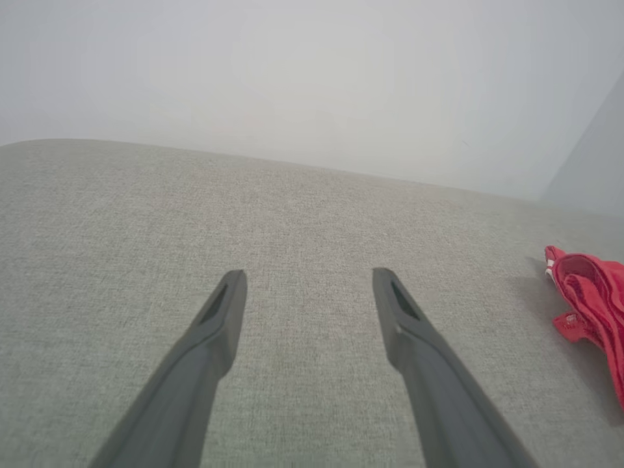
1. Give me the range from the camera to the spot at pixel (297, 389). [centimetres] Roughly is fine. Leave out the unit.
18
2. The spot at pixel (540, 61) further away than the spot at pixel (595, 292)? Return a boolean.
True
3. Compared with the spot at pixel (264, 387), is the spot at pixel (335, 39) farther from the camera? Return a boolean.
True
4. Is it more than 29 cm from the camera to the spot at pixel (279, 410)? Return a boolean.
False
